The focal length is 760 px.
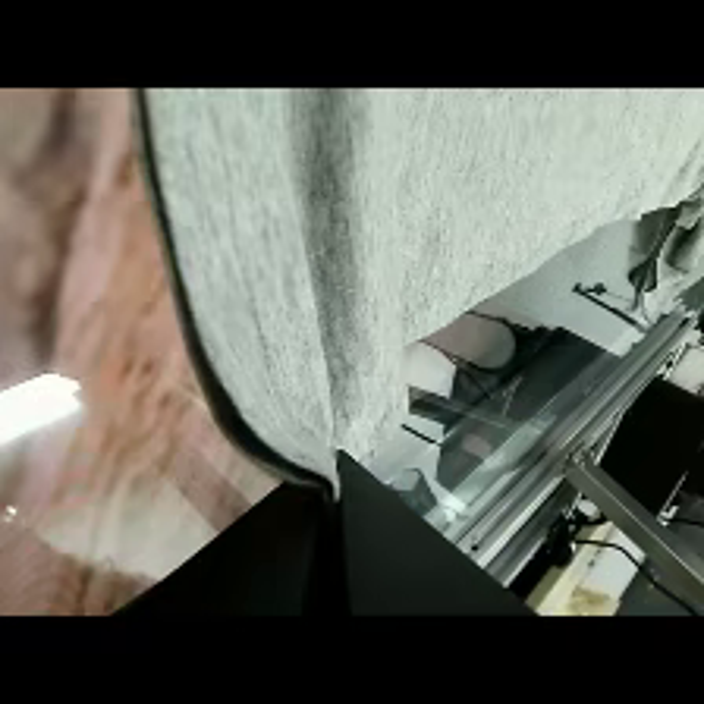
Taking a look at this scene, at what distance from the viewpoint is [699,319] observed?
0.84 metres

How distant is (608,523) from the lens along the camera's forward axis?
2.520 ft

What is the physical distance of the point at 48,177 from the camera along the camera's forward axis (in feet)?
0.39

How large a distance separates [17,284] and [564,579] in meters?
0.77

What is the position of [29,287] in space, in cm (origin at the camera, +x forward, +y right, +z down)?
(12.8, -5.1, -1.3)

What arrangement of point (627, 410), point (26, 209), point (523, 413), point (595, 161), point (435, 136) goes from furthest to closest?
point (627, 410), point (523, 413), point (595, 161), point (435, 136), point (26, 209)

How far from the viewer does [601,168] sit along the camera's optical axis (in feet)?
1.04

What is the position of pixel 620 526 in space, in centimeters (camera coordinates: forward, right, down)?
(56.0, 21.7, 12.1)

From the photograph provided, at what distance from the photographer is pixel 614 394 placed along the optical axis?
67.7 centimetres

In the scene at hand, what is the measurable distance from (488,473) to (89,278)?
38.2 centimetres

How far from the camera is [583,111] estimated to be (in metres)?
0.27

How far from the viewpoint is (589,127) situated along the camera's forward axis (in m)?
0.28

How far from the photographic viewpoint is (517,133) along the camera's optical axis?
0.24 metres

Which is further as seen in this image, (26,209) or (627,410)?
(627,410)

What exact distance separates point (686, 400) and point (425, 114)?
61.0 centimetres

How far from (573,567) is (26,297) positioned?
29.51 inches

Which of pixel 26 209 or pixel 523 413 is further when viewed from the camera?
pixel 523 413

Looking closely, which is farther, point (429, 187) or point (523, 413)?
point (523, 413)

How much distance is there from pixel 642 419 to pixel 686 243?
0.23 meters

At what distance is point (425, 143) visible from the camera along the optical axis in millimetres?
199

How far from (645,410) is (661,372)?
0.216ft

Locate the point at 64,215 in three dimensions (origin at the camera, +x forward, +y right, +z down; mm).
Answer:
(125, -44, -25)

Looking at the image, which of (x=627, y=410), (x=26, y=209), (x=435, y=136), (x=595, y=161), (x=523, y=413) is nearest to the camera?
(x=26, y=209)
